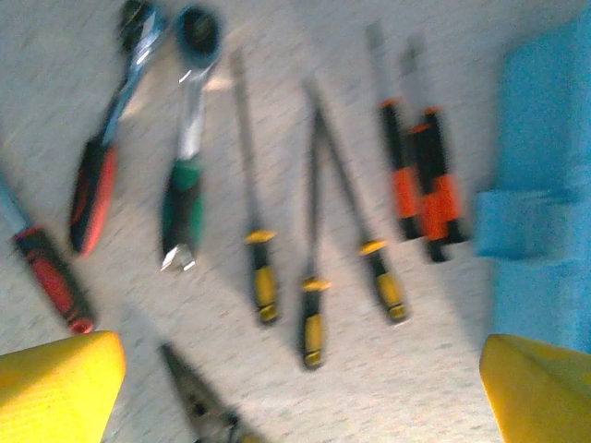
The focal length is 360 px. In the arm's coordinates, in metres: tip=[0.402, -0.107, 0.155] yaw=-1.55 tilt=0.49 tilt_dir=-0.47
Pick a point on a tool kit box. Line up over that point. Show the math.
Tool kit box: pixel (534, 217)
Going straight down, the gripper lands at: (247, 264)
Offset right in the image ~ 0.166 m
Offset up in the image ~ 0.033 m
Image right, in the arm's axes = (cos(yaw), sin(yaw)) = (cos(-1.55), sin(-1.55)) = (0.021, -1.000)
Image up, in the arm's axes = (-sin(yaw), cos(yaw)) = (1.000, 0.021)
Move = offset right * image right + offset up * image up = 0.166 * (0.021, -1.000) + 0.033 * (1.000, 0.021) = (0.036, -0.165) m
Goal = tip + move = (0.402, -0.107) + (0.036, -0.165) = (0.438, -0.272) m
Length of the move = sqrt(0.036**2 + (-0.165)**2) = 0.169 m
Lined up already (within 0.02 m)? 0.169 >= 0.02, so no
